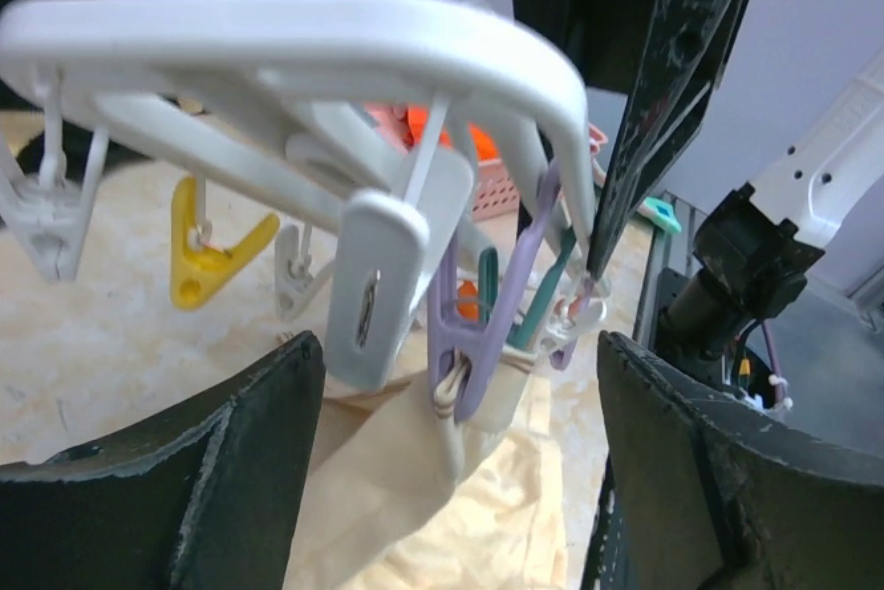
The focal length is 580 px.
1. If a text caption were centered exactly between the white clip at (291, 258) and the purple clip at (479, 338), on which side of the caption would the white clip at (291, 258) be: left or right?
left
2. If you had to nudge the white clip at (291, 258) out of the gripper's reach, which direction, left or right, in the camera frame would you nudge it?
left
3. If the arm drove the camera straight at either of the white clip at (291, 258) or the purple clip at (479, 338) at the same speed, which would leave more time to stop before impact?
the white clip
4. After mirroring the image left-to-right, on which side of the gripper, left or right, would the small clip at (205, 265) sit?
right
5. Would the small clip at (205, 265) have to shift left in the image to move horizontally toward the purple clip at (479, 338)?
no
